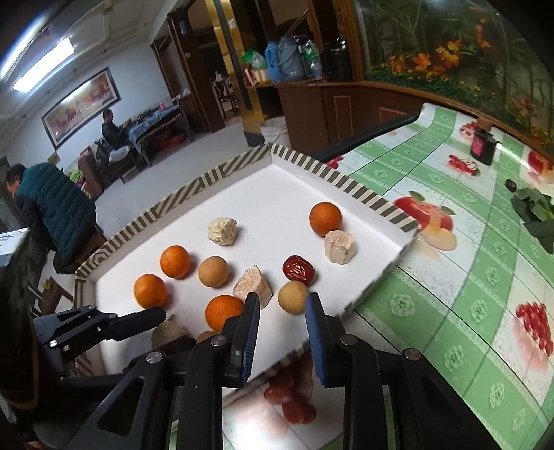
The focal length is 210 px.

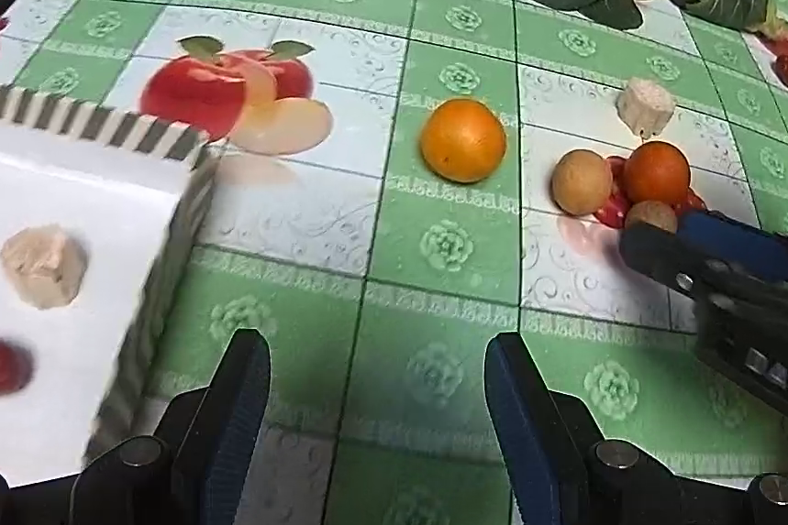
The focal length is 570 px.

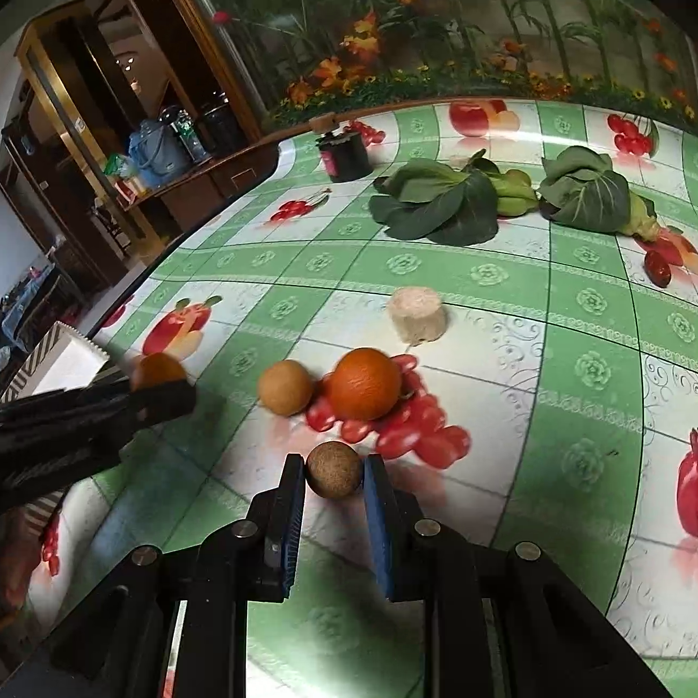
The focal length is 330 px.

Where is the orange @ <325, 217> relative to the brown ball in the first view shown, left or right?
Right.
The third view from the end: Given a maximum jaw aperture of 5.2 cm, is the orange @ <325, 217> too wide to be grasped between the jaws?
No.
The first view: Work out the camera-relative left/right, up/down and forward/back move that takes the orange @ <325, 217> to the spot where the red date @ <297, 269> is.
Left: 2.7 cm, then down: 4.3 cm, then back: 1.6 cm.
